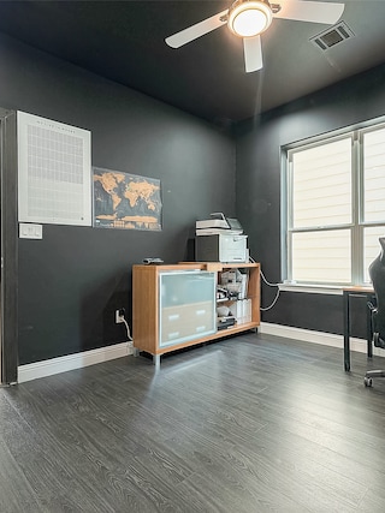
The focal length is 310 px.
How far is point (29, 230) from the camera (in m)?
2.545
